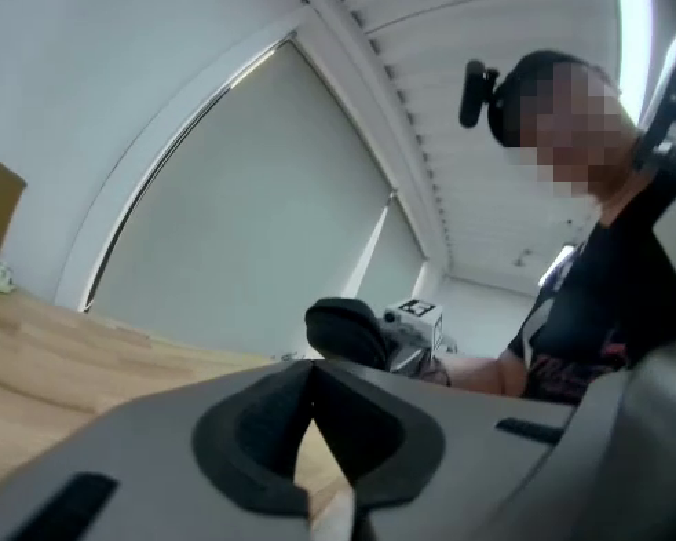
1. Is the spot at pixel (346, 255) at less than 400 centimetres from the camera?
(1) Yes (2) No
(1)
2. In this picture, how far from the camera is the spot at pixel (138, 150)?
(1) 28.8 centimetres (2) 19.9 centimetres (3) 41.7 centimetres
(3)
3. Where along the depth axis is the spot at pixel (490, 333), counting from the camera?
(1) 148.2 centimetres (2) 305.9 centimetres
(2)
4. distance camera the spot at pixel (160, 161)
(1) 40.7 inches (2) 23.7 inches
(2)
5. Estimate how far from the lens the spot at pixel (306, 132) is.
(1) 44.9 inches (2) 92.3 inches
(1)
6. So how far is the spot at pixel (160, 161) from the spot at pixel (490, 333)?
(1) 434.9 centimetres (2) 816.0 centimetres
(1)
